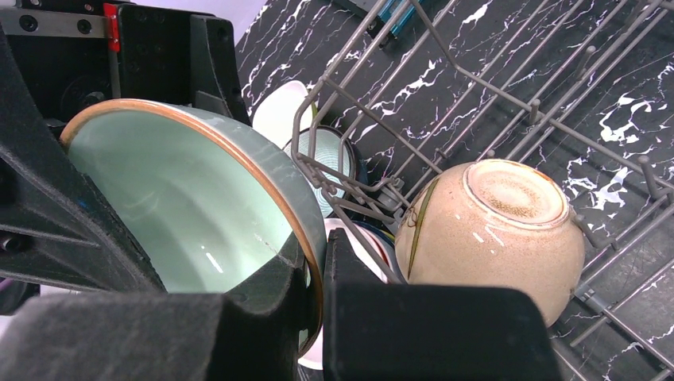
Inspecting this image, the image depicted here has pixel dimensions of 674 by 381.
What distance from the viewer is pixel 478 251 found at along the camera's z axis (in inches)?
7.31

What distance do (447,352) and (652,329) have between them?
31.2 centimetres

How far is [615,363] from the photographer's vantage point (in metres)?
0.25

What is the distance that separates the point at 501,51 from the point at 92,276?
38.3 centimetres

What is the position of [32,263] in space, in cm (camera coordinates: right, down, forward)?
(-12.4, 2.8, 13.9)

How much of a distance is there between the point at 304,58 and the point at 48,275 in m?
0.47

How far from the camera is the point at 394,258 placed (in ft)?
0.87

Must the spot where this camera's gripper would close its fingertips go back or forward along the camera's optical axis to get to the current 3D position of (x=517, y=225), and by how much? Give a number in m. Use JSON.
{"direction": "forward", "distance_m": 0.032}

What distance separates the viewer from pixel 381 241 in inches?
10.83

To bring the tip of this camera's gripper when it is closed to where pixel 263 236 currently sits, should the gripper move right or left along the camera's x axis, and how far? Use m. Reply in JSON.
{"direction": "left", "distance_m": 0.025}

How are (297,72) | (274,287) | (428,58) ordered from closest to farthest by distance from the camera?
(274,287) → (428,58) → (297,72)

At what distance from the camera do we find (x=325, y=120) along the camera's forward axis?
47.3 cm

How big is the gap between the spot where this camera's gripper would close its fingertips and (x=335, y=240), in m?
0.03

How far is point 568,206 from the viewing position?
0.19 m

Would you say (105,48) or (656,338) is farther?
(656,338)

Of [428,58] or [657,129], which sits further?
[428,58]

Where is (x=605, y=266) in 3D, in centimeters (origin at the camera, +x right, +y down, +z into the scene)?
(20.8, 5.6, 26.4)

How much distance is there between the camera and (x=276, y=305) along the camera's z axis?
0.212ft

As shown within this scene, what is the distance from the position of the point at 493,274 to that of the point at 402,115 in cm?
25.8

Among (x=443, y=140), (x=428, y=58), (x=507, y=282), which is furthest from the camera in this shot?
(x=428, y=58)

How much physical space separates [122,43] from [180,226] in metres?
0.09

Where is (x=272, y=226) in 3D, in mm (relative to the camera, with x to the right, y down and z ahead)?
(-28, 14, 148)

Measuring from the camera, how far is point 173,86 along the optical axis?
0.613 ft

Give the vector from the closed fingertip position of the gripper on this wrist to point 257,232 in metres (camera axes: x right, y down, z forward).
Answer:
(-0.028, 0.000, 0.005)

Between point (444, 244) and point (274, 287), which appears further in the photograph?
point (444, 244)

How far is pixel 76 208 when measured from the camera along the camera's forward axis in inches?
4.69

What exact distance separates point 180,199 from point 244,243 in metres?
0.04
